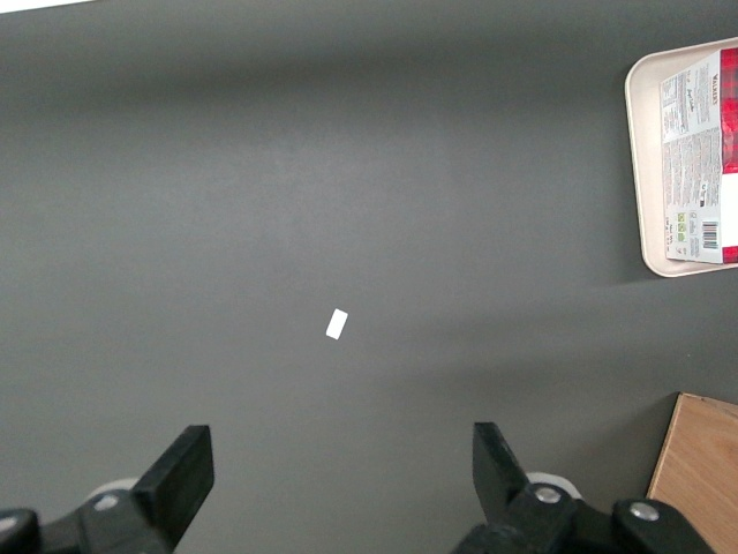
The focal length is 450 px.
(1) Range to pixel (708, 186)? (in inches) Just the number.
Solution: 17.7
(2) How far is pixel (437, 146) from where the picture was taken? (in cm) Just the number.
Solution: 54.1
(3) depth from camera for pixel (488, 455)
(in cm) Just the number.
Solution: 12.0
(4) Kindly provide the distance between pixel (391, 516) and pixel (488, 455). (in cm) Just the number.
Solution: 55.6
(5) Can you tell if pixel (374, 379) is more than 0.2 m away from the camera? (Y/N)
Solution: Y.
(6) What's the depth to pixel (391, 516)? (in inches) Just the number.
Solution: 23.8
